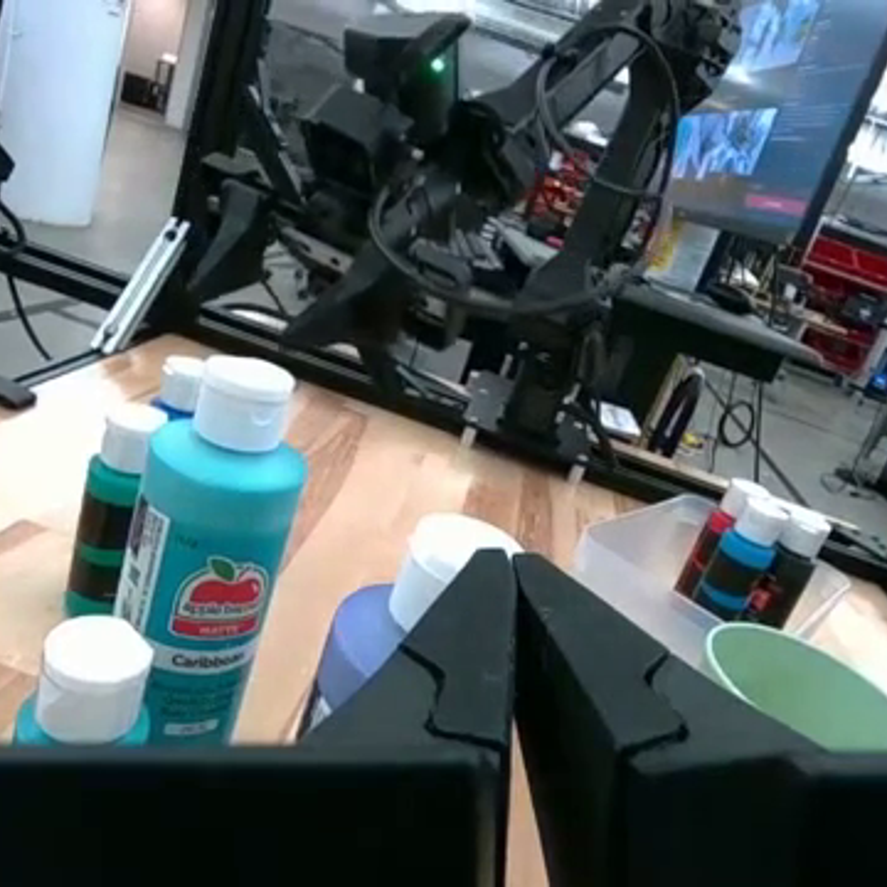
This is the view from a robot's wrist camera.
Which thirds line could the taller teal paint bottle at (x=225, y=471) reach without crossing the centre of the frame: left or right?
left

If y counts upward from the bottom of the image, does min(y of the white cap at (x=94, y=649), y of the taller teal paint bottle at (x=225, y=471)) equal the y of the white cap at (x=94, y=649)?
yes

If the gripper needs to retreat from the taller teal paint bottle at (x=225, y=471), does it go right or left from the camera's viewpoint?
right

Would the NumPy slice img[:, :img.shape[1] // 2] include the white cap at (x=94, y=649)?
yes

